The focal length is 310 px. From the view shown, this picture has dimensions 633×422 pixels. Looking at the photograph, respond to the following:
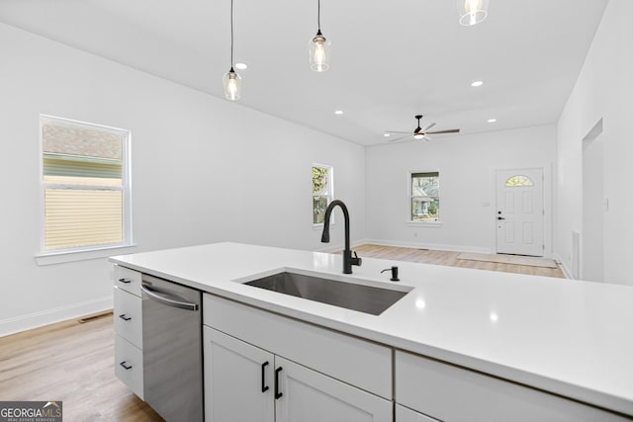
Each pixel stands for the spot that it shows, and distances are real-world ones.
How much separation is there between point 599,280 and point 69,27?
623cm

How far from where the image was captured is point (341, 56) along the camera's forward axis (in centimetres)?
350

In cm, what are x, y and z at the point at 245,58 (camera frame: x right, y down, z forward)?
(-82, -176, 354)

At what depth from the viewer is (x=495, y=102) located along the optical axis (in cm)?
508

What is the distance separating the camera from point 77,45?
3.22 metres

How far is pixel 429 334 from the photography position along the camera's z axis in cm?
81

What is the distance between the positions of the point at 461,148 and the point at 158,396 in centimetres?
772

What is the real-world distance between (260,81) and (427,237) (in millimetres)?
5833

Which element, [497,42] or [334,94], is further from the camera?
[334,94]

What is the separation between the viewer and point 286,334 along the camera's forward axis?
41.8 inches

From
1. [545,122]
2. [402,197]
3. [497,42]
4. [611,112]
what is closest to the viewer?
[611,112]

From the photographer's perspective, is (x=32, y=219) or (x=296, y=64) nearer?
(x=32, y=219)

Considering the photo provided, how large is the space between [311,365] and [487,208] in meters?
7.40

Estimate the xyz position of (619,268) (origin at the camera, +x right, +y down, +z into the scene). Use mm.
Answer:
(2338, 442, 2363)

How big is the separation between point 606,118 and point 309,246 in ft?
16.6

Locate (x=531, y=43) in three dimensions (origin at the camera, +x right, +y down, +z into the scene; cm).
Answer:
(227, -176, 323)

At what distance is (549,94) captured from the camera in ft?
15.5

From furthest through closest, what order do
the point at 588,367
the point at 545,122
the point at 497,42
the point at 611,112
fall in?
the point at 545,122, the point at 497,42, the point at 611,112, the point at 588,367

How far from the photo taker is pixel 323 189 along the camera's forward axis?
736 centimetres

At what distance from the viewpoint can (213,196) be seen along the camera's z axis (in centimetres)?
466

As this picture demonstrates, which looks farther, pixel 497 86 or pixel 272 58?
pixel 497 86

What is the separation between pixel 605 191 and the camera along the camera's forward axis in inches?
108

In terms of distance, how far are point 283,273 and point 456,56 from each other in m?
3.32
